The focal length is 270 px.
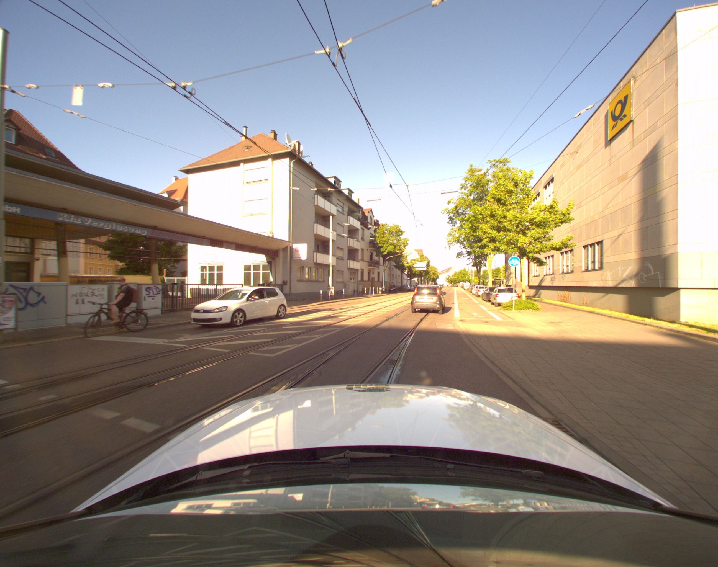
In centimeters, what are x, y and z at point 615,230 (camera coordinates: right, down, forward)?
(1317, -266, 1409)

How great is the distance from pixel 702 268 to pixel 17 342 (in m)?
21.6

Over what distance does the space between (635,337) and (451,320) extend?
5.64 meters

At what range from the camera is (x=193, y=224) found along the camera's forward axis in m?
14.4

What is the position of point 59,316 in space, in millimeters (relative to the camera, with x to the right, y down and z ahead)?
(-10510, 1158, 9271)

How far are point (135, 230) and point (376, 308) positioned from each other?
42.1 ft

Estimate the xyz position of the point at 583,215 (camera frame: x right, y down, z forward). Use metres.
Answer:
(14.41, -4.30, 17.66)

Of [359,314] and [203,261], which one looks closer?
[359,314]

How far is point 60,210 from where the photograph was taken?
33.1 feet

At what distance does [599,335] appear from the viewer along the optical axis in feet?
27.6

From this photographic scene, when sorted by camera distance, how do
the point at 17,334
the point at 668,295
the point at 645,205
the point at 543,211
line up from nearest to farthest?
the point at 17,334 < the point at 668,295 < the point at 645,205 < the point at 543,211

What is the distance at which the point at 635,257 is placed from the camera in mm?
12500

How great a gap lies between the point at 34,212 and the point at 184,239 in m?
5.58

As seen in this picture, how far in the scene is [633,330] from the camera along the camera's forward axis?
8.98 m

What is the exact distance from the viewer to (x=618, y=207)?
13.8m

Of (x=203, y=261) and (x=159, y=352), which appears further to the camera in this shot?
(x=203, y=261)

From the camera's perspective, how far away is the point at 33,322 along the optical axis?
8653 mm

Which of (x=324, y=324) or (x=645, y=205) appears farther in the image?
(x=645, y=205)

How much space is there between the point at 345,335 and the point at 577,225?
19.4 m

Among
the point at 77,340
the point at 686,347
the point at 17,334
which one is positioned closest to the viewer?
the point at 686,347

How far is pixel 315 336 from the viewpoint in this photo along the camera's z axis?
7.67 m

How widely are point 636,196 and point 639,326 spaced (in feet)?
22.0

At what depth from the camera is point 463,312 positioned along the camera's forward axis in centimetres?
1473
